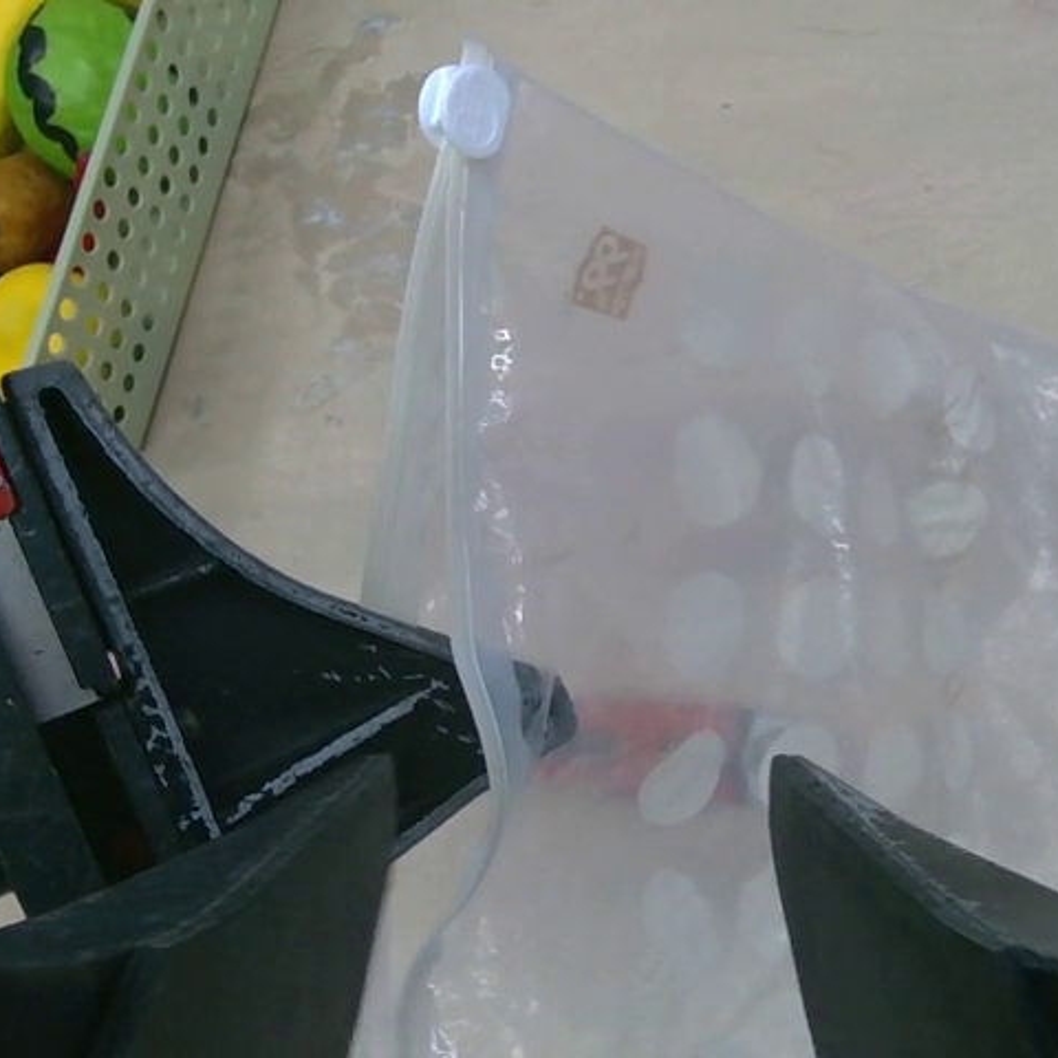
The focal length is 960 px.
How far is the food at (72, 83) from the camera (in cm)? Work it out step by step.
Actual size ≈ 4.4 cm
Edge pixels: (11, 64), (110, 95)
Size in the image = √((110 - 11)² + (95 - 64)²) = 104 px
Depth = focal length · actual size / size in the image = 960 · 4.4 / 104 = 40.6 cm
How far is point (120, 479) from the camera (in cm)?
15.3
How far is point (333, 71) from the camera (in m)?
0.47
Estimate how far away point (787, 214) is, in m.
0.40
